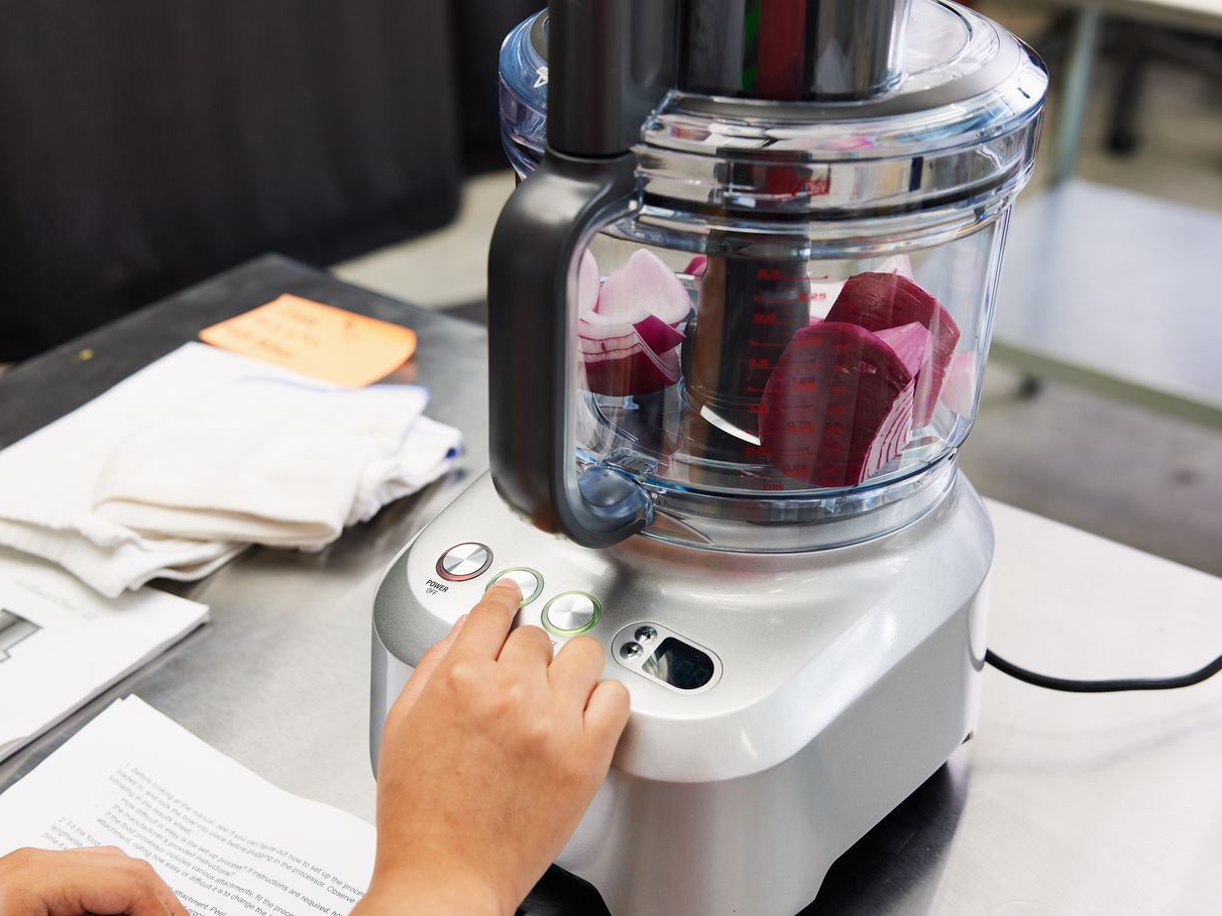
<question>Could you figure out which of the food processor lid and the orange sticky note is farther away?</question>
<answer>The orange sticky note.</answer>
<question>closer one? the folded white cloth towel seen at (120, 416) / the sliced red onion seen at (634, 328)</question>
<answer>The sliced red onion.</answer>
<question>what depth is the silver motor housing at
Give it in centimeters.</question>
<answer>About 72.5cm.</answer>
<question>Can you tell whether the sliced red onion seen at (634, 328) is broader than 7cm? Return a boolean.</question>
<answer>False</answer>
